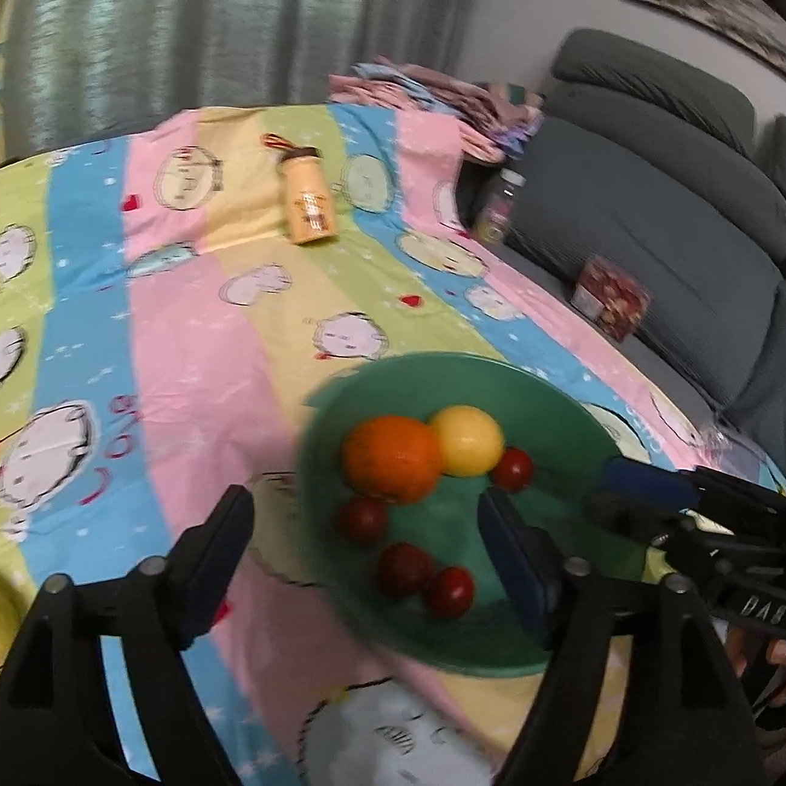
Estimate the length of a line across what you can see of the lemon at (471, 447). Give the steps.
True size ≈ 5.2 cm
Opposite edges: (458, 406), (480, 475)
Size in the image = √((480 − 458)² + (475 − 406)²) = 72 px
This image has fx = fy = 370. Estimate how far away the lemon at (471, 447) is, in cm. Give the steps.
Distance from the camera = focal length × true size ÷ size in the image = 370 × 5.2 ÷ 72 = 26.7 cm
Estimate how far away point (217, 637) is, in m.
0.162
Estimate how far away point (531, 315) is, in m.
0.480
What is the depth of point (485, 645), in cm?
16.4
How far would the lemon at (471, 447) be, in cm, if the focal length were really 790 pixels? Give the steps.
Distance from the camera = focal length × true size ÷ size in the image = 790 × 5.2 ÷ 72 = 57.1 cm
